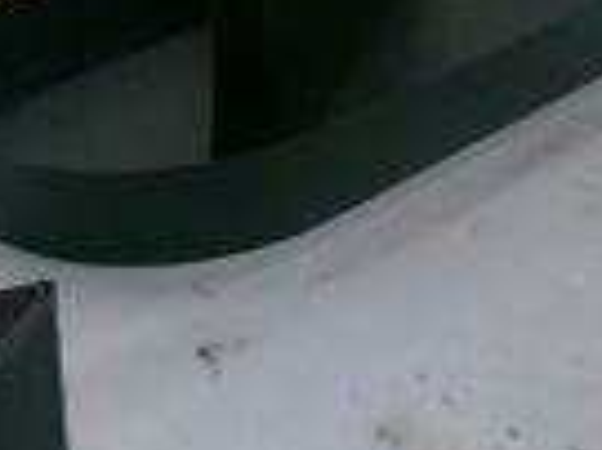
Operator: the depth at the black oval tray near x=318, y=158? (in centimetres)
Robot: 26.2
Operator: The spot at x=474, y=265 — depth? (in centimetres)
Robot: 25.6
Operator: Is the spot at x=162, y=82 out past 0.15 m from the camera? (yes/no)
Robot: Yes
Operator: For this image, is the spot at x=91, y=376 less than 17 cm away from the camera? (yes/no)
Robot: No
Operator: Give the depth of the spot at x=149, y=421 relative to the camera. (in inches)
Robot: 8.4
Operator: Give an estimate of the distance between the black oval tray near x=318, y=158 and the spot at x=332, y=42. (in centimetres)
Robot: 7.0
